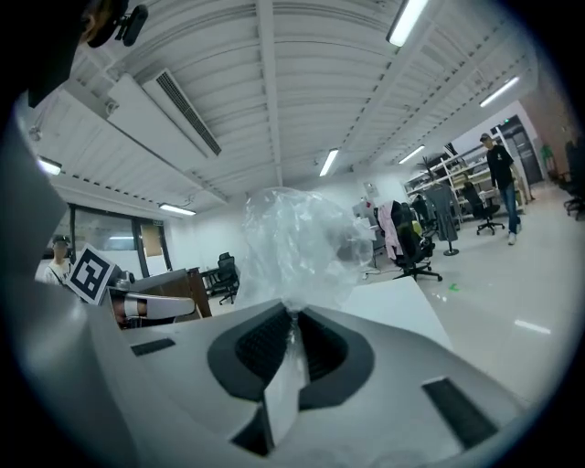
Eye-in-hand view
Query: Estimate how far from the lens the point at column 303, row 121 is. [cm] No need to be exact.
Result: 189
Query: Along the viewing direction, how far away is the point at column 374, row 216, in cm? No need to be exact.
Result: 334
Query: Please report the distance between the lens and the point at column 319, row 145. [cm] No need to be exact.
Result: 270
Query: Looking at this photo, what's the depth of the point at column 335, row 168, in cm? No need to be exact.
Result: 372
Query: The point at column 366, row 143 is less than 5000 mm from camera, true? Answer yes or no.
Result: yes
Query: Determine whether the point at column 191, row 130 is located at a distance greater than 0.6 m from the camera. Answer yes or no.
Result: yes
